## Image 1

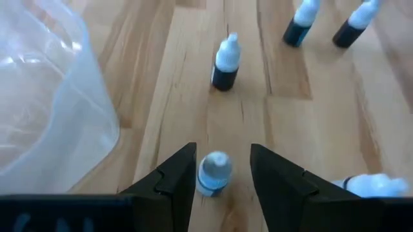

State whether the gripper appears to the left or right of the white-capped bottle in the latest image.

Left.

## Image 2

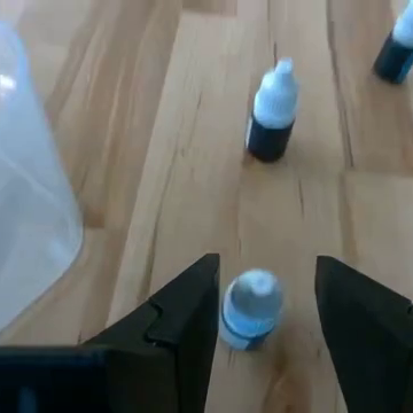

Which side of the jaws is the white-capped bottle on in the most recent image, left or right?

Right.

